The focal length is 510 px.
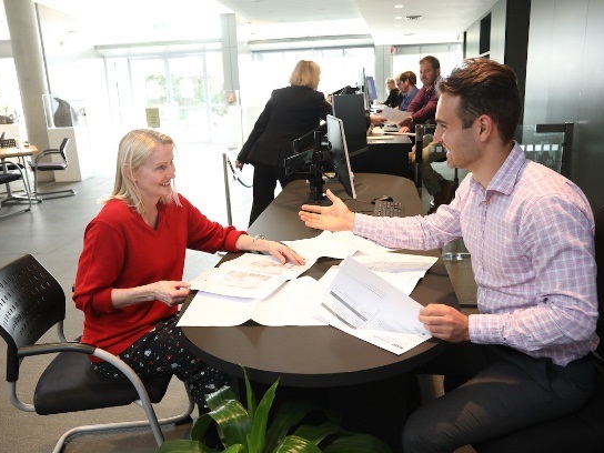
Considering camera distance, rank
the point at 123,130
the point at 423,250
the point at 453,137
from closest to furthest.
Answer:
the point at 453,137 < the point at 423,250 < the point at 123,130

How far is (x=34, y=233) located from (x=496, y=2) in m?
8.07

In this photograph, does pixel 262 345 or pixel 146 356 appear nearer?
pixel 262 345

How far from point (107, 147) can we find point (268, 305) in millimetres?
10674

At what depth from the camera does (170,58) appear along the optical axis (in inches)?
602

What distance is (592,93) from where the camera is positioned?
12.4 ft

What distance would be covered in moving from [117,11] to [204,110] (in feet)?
15.1

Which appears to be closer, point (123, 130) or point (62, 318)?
point (62, 318)

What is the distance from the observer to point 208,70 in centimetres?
1528

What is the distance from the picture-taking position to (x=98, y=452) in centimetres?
211

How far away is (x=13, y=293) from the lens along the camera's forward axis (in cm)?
172

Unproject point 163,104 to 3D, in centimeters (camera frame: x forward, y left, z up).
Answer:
(1565, 427, 376)

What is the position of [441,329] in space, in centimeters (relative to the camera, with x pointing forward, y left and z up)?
(123, -34, -25)

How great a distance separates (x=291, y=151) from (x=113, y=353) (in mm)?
2524

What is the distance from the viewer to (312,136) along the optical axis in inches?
133

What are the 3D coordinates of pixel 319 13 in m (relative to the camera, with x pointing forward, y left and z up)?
(11.39, -0.38, 4.77)

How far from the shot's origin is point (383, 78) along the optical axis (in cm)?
1743

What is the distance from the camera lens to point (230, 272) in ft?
5.59

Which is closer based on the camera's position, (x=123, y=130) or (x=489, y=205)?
(x=489, y=205)

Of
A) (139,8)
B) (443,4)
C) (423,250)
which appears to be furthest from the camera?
(139,8)

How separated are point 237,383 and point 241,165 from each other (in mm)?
2972

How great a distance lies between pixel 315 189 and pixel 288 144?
3.62ft

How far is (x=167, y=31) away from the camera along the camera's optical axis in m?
14.0
